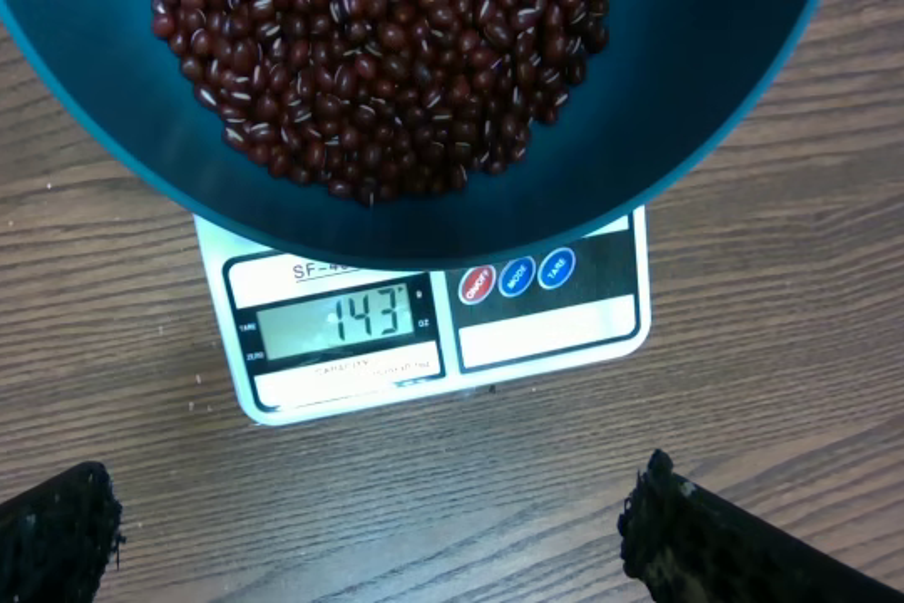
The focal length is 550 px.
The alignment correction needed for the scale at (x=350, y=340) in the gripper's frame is 1.1 centimeters to the left and 2.4 centimeters down.
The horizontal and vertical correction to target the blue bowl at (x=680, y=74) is 7.0 centimeters to the right and 6.5 centimeters up.
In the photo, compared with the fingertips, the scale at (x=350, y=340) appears higher.
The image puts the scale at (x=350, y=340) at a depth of 19.1 centimeters.
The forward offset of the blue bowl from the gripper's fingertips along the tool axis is 6.6 centimeters.
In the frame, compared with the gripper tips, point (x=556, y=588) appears lower.
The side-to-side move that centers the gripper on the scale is 1.1 centimeters to the left.
